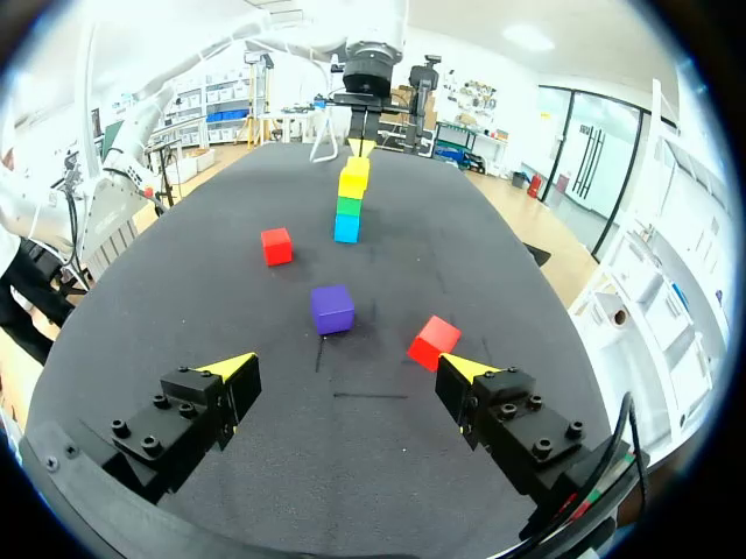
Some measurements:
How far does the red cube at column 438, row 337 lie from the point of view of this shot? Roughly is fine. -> 7 inches
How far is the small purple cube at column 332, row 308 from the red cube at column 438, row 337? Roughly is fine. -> 3 inches
